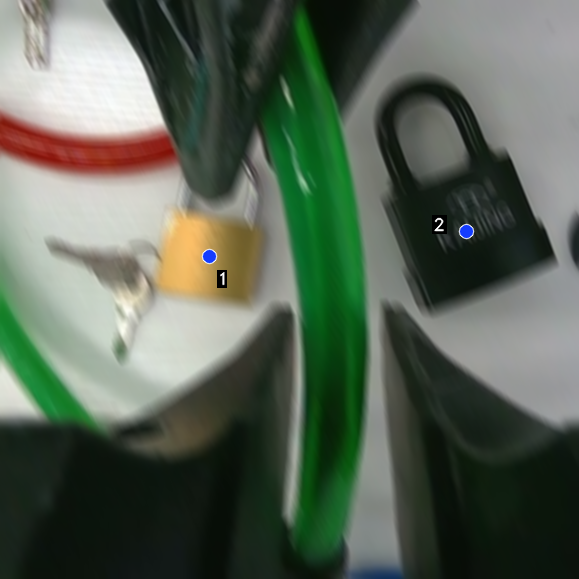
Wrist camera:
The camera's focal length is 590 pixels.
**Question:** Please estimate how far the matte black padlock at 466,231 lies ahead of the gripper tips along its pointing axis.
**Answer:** around 6.6 centimeters

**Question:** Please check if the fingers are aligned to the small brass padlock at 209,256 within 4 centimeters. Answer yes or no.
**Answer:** no

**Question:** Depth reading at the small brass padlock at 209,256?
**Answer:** around 22.3 centimeters

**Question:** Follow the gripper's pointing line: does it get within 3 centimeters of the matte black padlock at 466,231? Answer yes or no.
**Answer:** no

